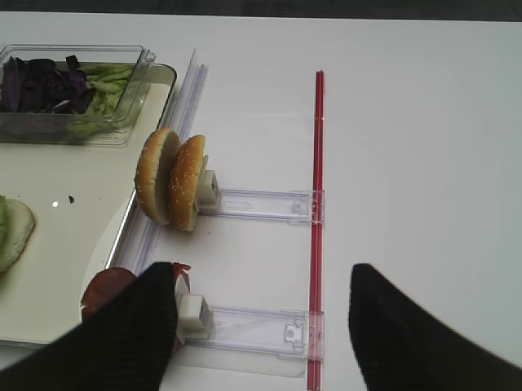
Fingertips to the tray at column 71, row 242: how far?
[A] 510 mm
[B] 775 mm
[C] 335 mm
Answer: [C] 335 mm
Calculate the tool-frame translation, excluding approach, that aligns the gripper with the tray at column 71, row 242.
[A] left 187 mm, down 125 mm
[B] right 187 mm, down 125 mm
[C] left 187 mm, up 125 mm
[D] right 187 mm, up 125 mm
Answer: [A] left 187 mm, down 125 mm
